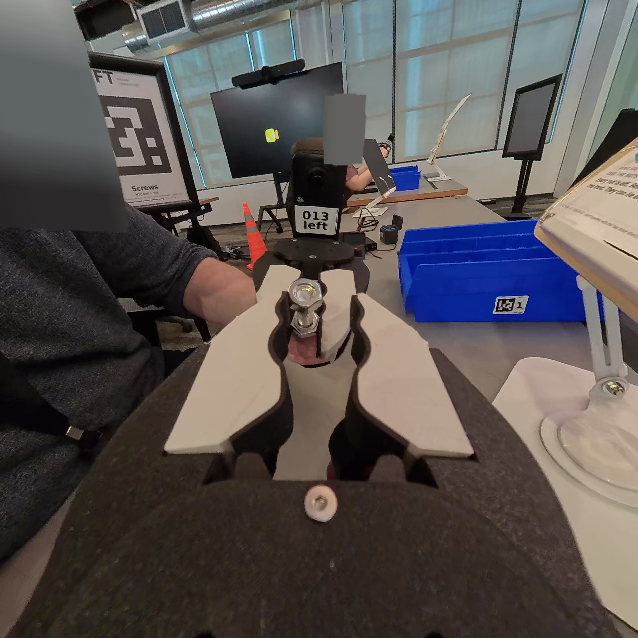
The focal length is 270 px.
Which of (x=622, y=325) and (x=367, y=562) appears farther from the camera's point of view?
(x=622, y=325)

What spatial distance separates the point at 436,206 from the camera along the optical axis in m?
1.457

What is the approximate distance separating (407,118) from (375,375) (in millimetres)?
5333

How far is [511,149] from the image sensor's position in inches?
58.72

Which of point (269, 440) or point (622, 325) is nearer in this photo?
point (269, 440)

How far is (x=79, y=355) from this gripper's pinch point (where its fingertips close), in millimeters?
294

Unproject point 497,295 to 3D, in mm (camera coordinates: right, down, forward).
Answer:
(255, -33, 382)

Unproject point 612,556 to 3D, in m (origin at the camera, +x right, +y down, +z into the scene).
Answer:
(0.188, 0.152, 0.171)

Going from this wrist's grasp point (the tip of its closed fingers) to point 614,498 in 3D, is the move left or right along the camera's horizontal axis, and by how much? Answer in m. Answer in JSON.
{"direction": "right", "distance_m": 0.212}

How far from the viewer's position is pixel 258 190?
4801mm

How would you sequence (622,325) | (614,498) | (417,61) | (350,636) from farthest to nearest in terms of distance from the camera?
(417,61)
(622,325)
(614,498)
(350,636)

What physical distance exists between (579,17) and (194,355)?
231.52 inches

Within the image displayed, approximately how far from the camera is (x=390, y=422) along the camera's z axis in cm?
6.8

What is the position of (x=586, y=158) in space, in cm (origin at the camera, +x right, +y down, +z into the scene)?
(371.1, -222.8, 371.1)

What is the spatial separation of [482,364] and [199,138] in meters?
5.935

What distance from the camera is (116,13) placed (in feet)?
11.961

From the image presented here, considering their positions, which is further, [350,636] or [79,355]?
[79,355]

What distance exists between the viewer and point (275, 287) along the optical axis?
19.2 cm

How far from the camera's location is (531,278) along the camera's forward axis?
358 mm

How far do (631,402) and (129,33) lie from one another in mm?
5961

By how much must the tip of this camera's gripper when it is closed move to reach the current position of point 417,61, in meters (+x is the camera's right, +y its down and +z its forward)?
(1.394, -3.651, 3.661)

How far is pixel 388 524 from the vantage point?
47 mm

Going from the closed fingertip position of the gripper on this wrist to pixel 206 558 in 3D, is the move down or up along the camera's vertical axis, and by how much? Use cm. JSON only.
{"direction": "down", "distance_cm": 4.9}

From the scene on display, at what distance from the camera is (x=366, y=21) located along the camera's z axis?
368.0 cm

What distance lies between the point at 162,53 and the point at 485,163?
5.238m

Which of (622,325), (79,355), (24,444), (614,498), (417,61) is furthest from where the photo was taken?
(417,61)

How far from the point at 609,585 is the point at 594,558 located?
13 mm
